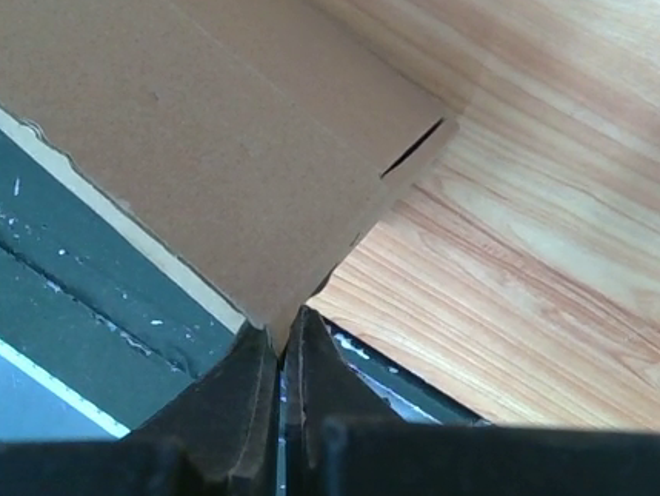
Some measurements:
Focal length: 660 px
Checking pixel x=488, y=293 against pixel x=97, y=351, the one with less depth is pixel x=488, y=293.
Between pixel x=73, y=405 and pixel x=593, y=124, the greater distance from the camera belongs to pixel x=73, y=405.
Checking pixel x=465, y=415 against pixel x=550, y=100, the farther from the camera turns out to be pixel x=465, y=415.
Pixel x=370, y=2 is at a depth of 21.7 cm.
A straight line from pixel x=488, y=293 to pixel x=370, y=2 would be 11.0 cm long.
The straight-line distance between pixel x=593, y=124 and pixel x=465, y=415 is 12.3 cm.
